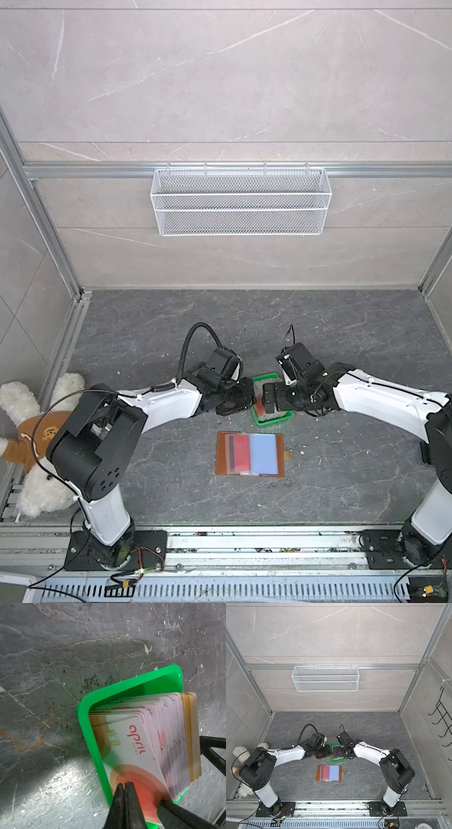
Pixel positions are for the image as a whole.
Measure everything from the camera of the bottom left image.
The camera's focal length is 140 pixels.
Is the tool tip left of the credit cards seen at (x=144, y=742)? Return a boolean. True
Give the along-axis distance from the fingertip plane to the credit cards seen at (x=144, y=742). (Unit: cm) 0.6 centimetres.
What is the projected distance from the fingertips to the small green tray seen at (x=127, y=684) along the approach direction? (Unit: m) 0.024 metres.
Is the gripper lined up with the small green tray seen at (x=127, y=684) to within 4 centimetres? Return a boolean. False
